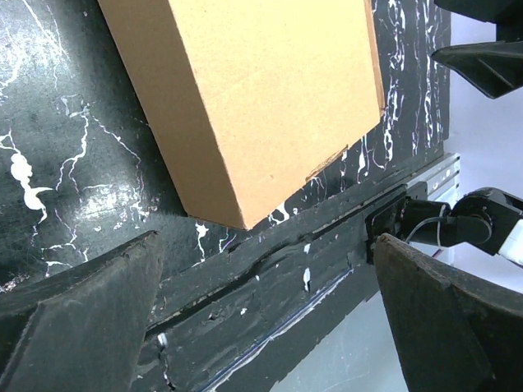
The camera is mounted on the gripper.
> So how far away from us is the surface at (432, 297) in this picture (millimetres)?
around 94 mm
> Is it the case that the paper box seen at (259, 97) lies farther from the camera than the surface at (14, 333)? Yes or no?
yes
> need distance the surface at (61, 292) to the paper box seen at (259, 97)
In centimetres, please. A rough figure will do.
around 15 cm
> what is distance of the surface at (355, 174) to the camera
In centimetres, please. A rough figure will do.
around 42 cm
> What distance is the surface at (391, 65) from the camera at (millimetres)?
around 459 mm
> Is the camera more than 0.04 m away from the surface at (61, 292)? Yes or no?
yes
